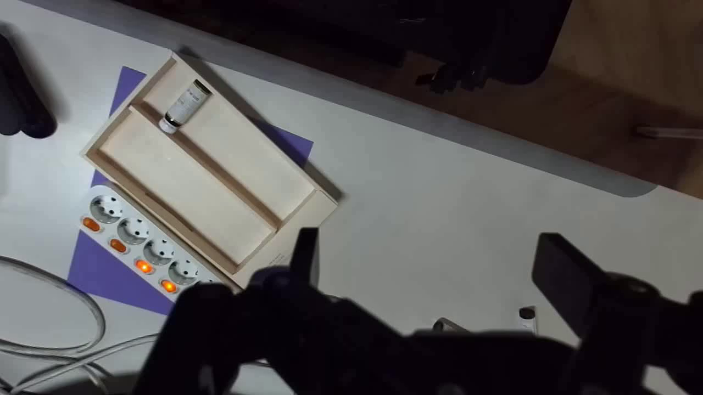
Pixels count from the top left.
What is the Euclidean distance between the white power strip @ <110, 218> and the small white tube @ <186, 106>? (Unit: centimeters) 18.2 cm
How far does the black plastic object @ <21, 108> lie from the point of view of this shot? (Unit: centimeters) 48.1 cm
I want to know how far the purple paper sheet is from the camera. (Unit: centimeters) 58.2 cm
